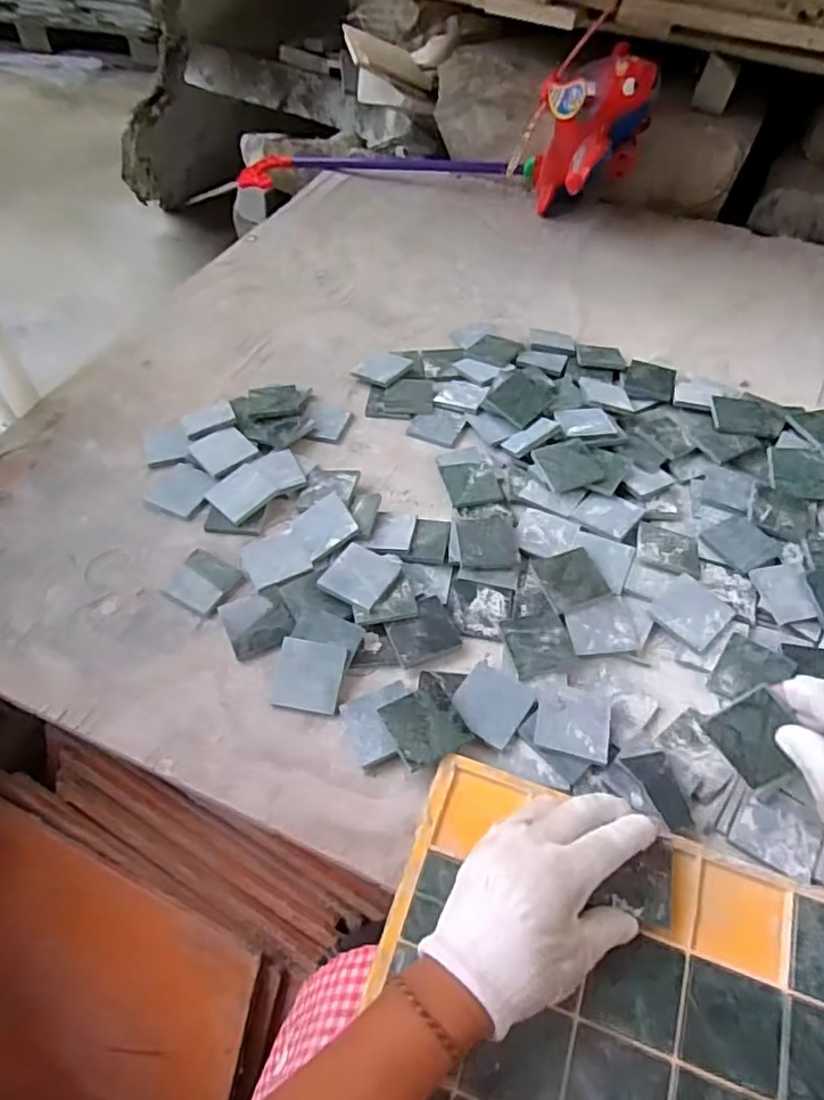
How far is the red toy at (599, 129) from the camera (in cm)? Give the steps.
Endpoints: (623, 43), (540, 215)
True size ≈ 24.9 cm
Size in the image = √((623 − 540)² + (215 − 43)²) = 191 px
Focal length ≈ 650 px
Depth = focal length × true size / size in the image = 650 × 24.9 / 191 = 84.7 cm
